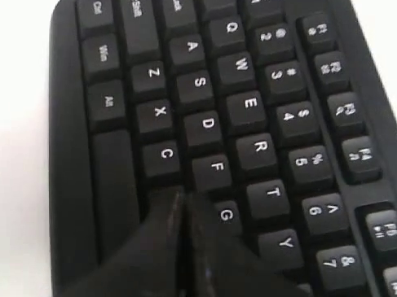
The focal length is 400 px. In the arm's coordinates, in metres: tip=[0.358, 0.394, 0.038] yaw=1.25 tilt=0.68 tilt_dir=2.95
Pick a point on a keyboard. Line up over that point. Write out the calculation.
Keyboard: pixel (244, 105)
Going straight down, the gripper lands at: (189, 246)
Offset right in the image ≈ 0.023 m
Offset up in the image ≈ 0.056 m
Image right, in the arm's axes = (cos(yaw), sin(yaw)) = (cos(1.25), sin(1.25)) = (0.315, 0.949)
Image up, in the arm's axes = (-sin(yaw), cos(yaw)) = (-0.949, 0.315)
Move = offset right × image right + offset up × image up = 0.023 × (0.315, 0.949) + 0.056 × (-0.949, 0.315) = (-0.046, 0.039) m
Target = tip + move = (0.358, 0.394) + (-0.046, 0.039) = (0.312, 0.433) m
Length of the move = √((-0.046)² + 0.039²) = 0.060 m
Lined up to begin with (within 0.02 m)? 0.060 ≥ 0.02, so no
